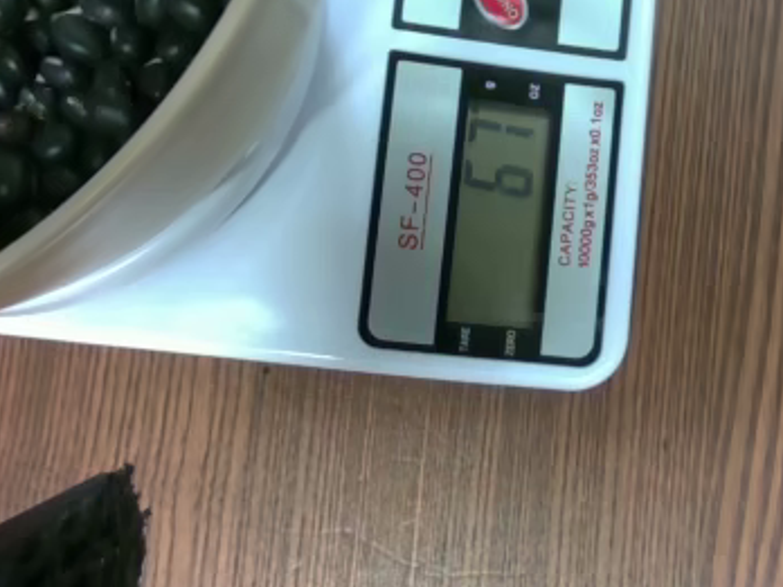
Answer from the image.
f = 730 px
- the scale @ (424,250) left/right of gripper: Left
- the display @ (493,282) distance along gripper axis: 3 inches
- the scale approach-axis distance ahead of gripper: 3 inches
